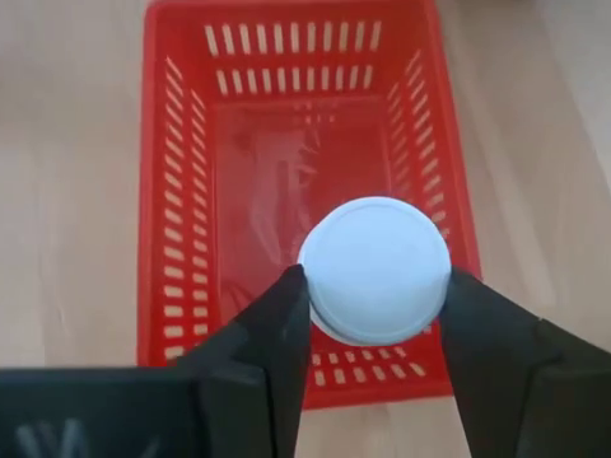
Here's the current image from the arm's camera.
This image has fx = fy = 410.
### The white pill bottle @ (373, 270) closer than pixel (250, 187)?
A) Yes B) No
A) Yes

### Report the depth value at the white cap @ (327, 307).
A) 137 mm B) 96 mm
B) 96 mm

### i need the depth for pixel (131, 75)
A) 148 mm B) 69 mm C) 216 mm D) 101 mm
C) 216 mm

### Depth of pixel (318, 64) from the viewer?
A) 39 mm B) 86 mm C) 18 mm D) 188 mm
D) 188 mm

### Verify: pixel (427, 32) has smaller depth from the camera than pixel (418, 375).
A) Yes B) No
B) No

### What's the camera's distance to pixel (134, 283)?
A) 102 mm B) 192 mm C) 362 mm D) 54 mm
B) 192 mm

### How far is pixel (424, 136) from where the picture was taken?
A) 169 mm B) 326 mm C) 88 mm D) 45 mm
A) 169 mm

